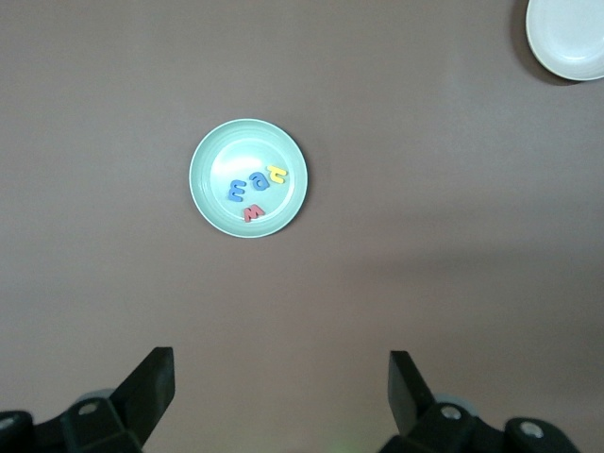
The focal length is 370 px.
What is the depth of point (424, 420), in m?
0.104
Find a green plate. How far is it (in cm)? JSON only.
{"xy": [248, 175], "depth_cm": 63.6}
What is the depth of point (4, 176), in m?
0.646
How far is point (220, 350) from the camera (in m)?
0.689
